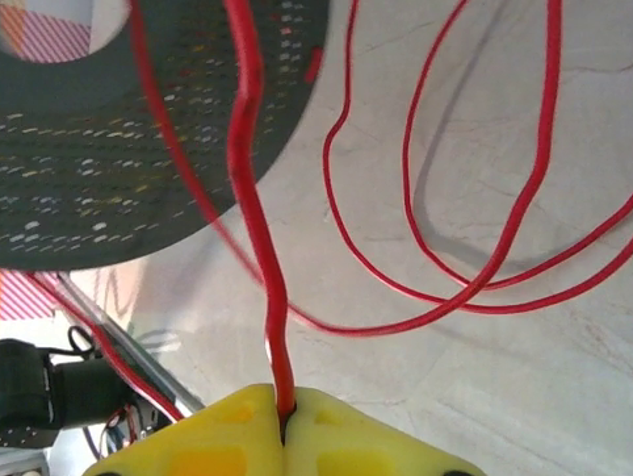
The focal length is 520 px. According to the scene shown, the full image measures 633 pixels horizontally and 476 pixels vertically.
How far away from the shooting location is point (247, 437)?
0.240ft

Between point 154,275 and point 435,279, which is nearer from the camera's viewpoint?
point 435,279

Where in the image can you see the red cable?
(255, 208)

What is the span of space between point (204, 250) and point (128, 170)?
0.23m

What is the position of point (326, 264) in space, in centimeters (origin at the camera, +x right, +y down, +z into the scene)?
(0.5, 1.5, 29.2)

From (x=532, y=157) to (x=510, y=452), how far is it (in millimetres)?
115

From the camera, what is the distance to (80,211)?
17.3 cm

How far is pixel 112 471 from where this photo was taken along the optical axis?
63mm

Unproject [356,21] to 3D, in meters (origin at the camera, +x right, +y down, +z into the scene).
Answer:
(0.021, -0.117, 0.277)

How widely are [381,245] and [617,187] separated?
0.11 metres

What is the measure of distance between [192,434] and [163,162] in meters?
0.13

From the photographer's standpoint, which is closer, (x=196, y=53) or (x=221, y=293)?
(x=196, y=53)

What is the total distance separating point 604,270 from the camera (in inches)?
7.26

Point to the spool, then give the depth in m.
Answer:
(124, 103), 0.171 m

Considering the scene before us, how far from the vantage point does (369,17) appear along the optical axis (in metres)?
0.27

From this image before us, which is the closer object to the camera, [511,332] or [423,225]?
[511,332]

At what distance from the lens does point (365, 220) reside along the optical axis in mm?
270

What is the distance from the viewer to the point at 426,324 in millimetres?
240

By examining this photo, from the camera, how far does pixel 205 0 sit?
0.17 metres
